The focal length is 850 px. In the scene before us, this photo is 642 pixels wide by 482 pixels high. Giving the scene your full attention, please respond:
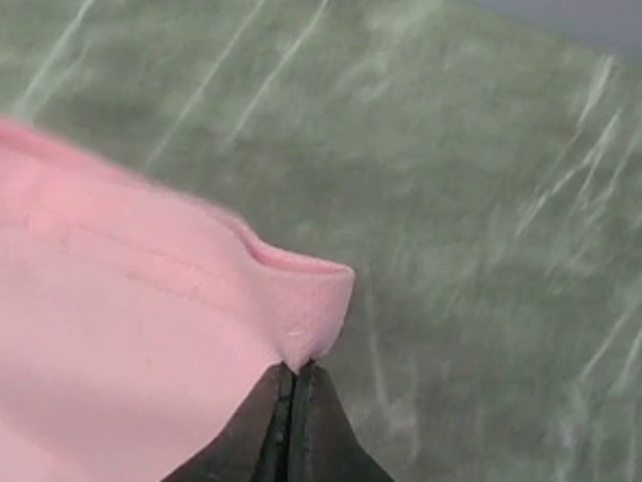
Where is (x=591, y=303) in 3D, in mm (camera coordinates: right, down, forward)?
(92, 22, 290)

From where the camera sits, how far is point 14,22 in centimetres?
27.2

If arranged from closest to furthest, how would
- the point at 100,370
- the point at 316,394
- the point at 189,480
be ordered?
1. the point at 189,480
2. the point at 316,394
3. the point at 100,370

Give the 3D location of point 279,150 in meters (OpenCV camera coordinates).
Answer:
(-0.013, -0.029, 0.280)

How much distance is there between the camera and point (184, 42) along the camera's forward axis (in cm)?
28.0

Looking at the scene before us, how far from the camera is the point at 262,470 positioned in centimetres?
9.7

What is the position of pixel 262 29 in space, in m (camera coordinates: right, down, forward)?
(-0.019, -0.070, 0.284)

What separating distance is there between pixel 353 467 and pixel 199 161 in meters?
0.191

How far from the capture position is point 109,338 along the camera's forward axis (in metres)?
0.242

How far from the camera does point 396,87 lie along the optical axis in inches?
11.36

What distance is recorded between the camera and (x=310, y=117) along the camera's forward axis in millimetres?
283

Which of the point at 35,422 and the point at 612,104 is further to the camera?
the point at 612,104

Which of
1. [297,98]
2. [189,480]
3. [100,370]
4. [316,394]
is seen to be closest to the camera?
[189,480]

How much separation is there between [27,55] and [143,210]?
0.233 ft

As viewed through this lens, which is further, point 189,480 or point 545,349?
point 545,349

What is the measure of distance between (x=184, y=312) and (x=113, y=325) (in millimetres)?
21

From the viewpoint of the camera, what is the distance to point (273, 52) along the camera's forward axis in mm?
284

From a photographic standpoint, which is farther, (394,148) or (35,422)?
(394,148)

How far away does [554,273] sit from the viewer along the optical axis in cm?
28.9

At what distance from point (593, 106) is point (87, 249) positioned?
0.178 m

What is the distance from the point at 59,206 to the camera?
0.250 metres

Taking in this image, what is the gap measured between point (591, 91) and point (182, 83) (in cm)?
14.1
